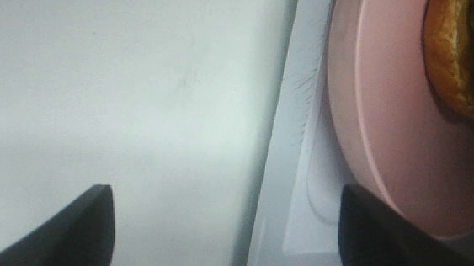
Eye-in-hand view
the on-screen vertical direction for getting the bun to the pink plate @ (x=428, y=162) is down
To avoid the pink plate @ (x=428, y=162), the gripper should sidestep left.
From the camera's view, the hand is located, with respect to the bun, on the left.
